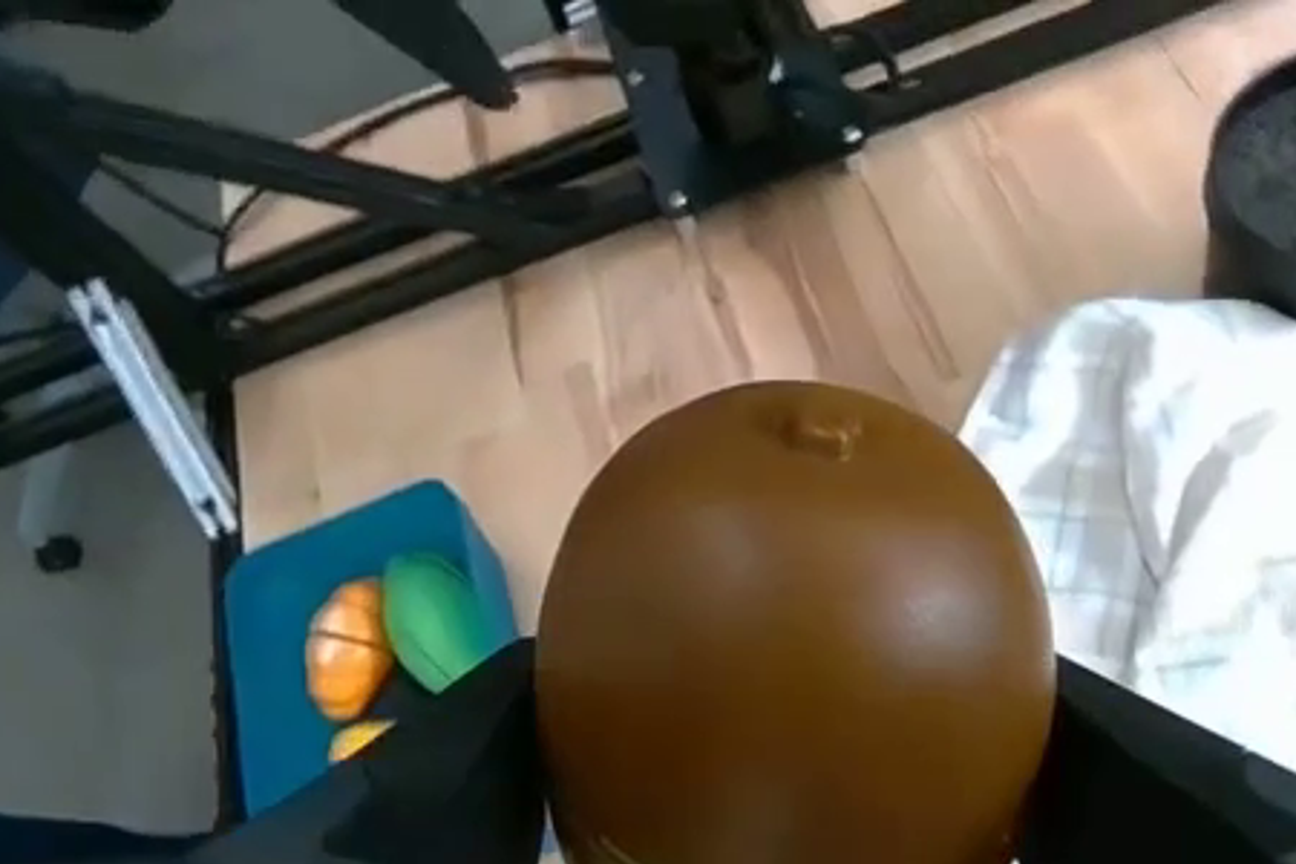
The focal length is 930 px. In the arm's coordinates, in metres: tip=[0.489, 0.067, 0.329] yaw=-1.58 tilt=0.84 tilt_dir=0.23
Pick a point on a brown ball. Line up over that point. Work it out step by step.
Brown ball: at (796, 692)
Spot straight below the gripper: (781, 677)
Offset right in the picture ~ 0.007 m
Offset up in the picture ~ -0.011 m
Picture right, in the arm's axes = (cos(yaw), sin(yaw)) = (cos(-1.58), sin(-1.58)) = (-0.009, -1.000)
Picture up, in the arm's axes = (-sin(yaw), cos(yaw)) = (1.000, -0.009)
Move = offset right * picture right + offset up * picture up = 0.007 * (-0.009, -1.000) + (-0.011) * (1.000, -0.009) = (-0.011, -0.007) m
Goal = tip + move = (0.489, 0.067) + (-0.011, -0.007) = (0.478, 0.060) m
Distance to move = sqrt((-0.011)**2 + (-0.007)**2) = 0.013 m
Lined up before moving (within 0.02 m)? 0.013 < 0.02, so yes
